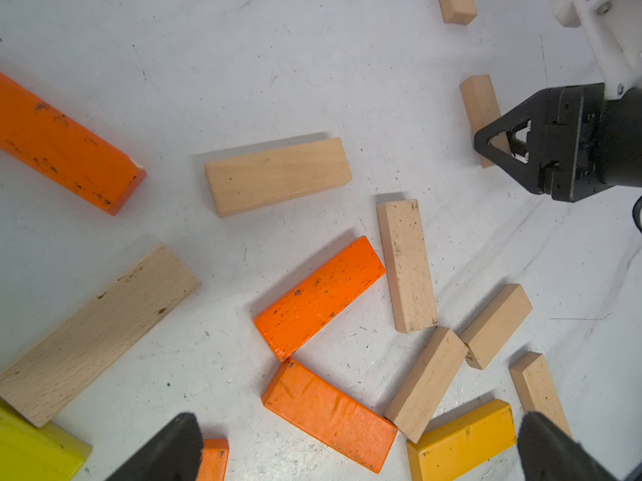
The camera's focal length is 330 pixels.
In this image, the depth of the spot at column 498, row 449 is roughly 10 in.
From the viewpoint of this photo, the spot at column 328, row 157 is 9 in away.
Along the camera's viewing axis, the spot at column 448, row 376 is 9 in out.
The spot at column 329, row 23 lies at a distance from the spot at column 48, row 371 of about 10 in.
